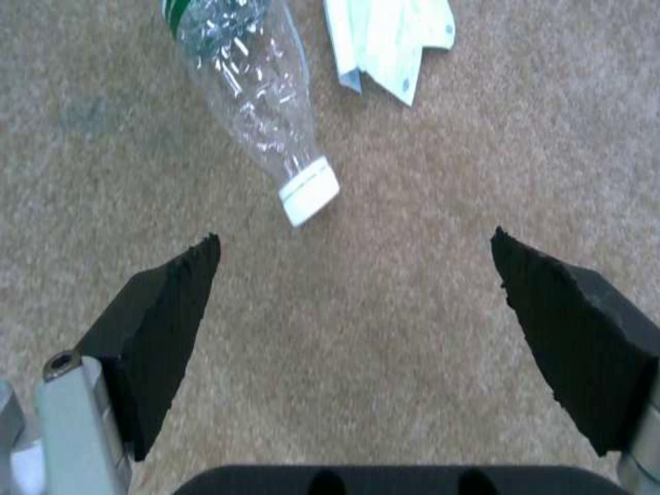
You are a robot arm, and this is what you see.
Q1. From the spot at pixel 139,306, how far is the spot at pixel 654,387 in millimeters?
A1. 117

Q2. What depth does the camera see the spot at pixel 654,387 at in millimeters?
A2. 69

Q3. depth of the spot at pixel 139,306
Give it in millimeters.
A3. 83

